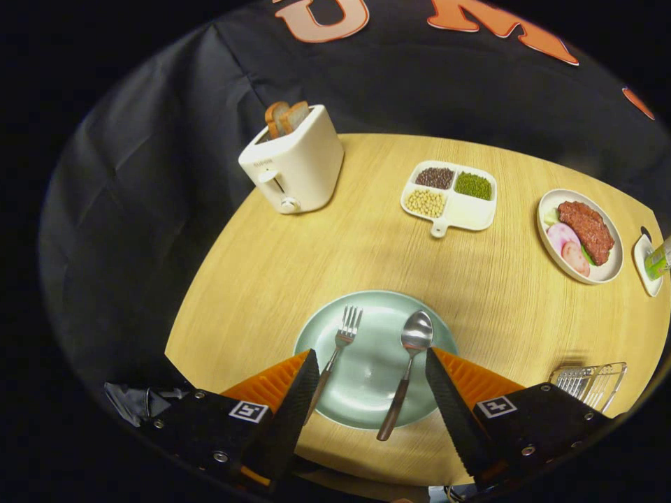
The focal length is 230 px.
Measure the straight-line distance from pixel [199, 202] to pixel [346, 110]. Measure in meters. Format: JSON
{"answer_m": 0.647}

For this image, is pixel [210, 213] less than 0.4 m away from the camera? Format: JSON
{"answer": false}

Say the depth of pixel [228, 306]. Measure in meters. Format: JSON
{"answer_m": 0.382}

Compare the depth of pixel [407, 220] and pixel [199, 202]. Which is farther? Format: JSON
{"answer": "pixel [199, 202]"}

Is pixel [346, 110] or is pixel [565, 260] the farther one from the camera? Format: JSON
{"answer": "pixel [346, 110]"}

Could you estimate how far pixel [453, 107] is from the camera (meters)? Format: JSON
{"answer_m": 0.426}

